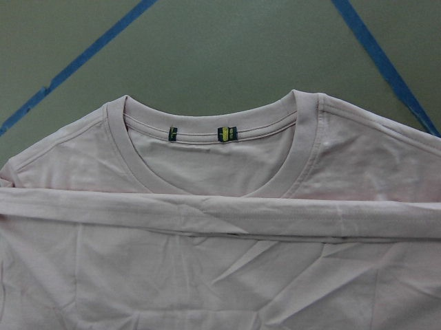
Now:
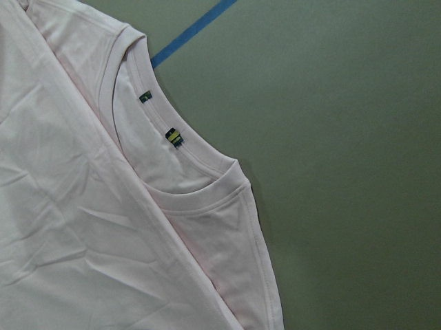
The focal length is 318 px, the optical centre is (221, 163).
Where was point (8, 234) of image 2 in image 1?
out of view
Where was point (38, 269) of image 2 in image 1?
out of view
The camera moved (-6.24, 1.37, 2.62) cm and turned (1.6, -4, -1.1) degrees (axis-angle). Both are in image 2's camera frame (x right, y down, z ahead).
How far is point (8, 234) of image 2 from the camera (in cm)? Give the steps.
Same point in image 1: out of view, so can't triangulate
Depth by eye ≈ 36.3 cm
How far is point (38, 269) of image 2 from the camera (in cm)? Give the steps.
Same point in image 1: out of view, so can't triangulate
Depth by eye ≈ 34.8 cm
